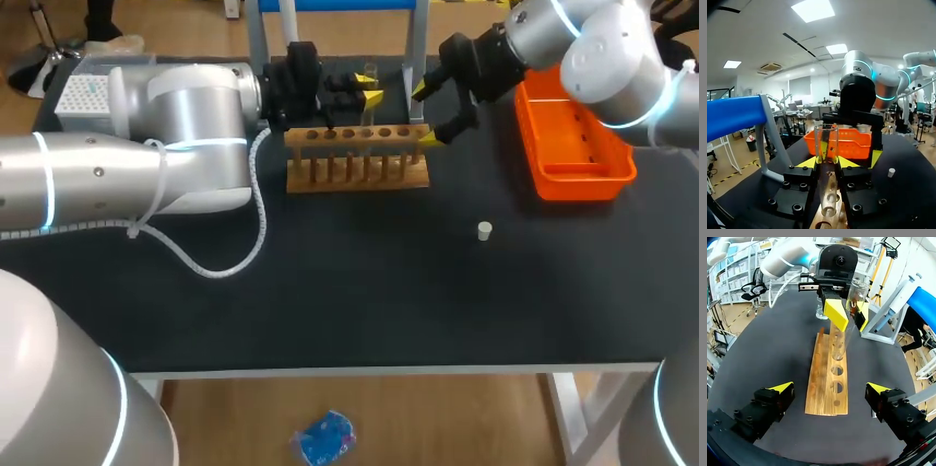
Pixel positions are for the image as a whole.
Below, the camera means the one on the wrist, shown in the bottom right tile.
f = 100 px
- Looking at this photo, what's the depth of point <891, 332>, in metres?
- around 0.42 m
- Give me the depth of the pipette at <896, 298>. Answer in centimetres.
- around 18 cm
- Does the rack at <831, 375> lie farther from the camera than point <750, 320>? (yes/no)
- no
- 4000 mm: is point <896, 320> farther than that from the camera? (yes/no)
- no
